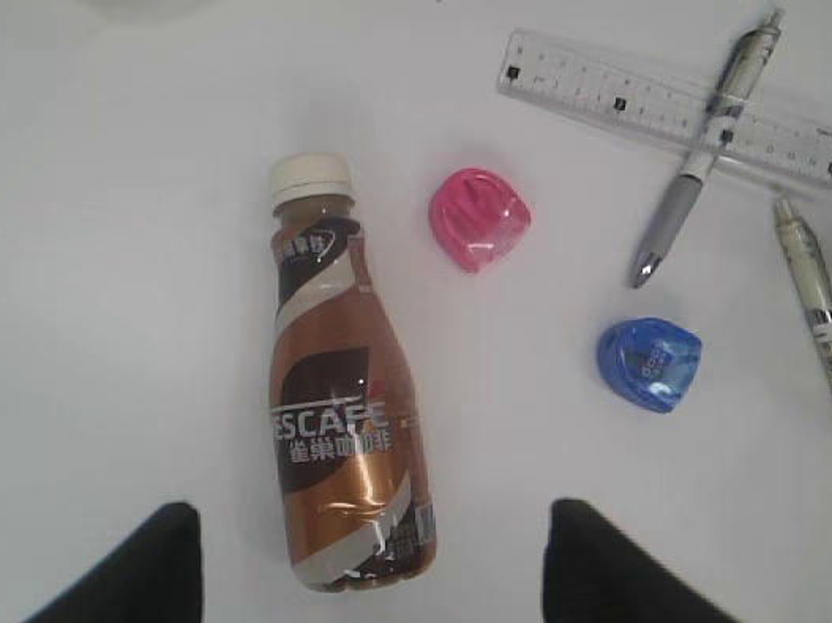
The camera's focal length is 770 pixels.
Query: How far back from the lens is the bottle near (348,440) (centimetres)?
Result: around 27.7 cm
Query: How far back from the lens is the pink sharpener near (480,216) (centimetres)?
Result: around 33.3 cm
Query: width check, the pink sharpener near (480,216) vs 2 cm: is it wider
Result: yes
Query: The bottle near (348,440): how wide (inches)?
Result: around 2.0 in
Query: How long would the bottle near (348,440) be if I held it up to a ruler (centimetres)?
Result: around 16.4 cm
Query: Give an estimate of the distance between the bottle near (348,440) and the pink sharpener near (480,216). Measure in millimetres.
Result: around 119 mm
